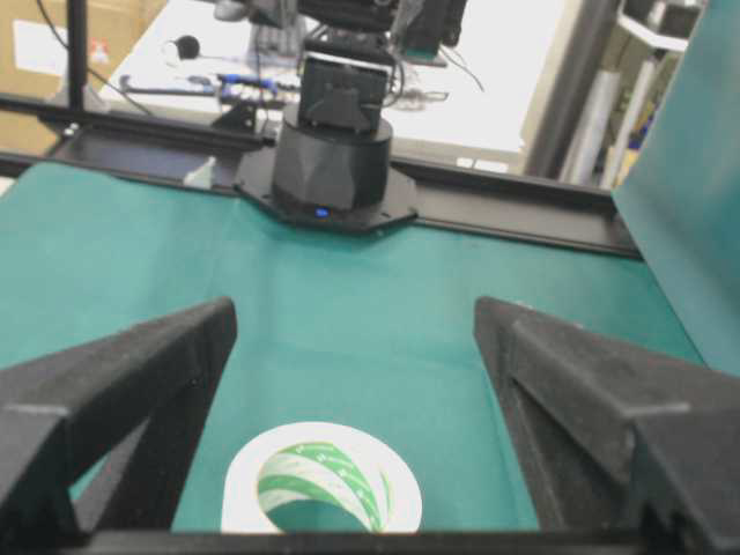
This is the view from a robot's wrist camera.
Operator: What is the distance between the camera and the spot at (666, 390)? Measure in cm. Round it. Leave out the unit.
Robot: 9
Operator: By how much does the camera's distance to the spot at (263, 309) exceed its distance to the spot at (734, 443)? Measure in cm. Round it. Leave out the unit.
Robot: 57
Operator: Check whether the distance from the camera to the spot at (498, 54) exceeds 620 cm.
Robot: no
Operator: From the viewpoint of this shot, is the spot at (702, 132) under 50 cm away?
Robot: no
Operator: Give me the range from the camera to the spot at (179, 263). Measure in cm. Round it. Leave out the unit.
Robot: 69
